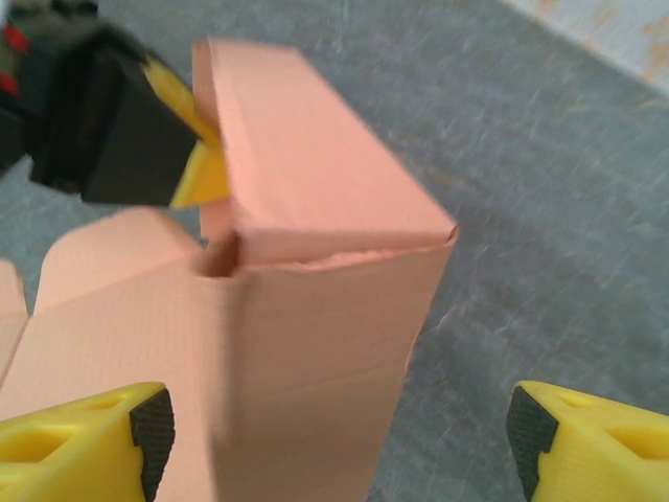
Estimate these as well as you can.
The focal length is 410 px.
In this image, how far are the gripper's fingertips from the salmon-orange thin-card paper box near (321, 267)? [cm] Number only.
4.5
